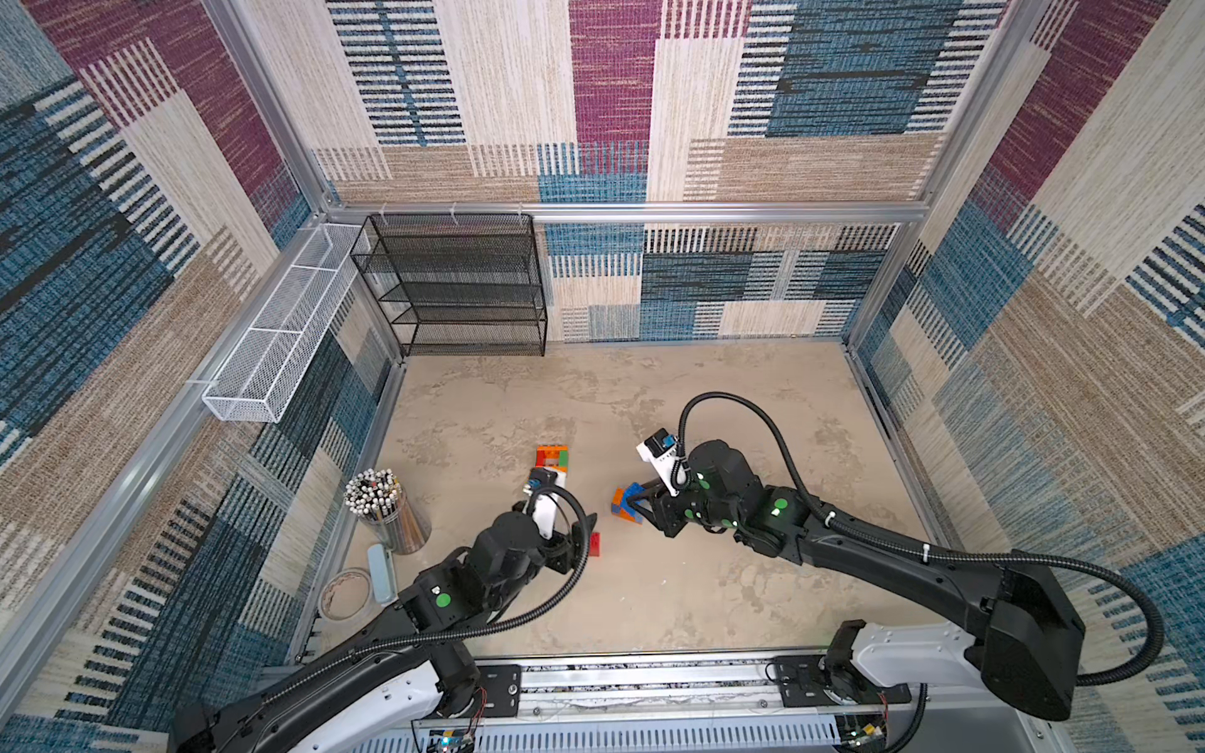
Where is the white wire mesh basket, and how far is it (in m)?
(258, 381), 0.716 m
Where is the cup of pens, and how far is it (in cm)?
(378, 497), 76.6 cm
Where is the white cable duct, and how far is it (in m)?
(518, 734), 0.720 m
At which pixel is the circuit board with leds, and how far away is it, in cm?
(858, 732), 72.3 cm
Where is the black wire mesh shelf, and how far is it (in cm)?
(448, 284), 112.0 cm
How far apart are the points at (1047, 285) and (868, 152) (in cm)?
38.5
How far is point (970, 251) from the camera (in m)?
0.865
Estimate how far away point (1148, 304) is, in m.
0.580
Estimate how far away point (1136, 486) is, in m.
0.600
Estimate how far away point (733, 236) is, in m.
1.047
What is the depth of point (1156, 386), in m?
0.575
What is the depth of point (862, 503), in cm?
96.2
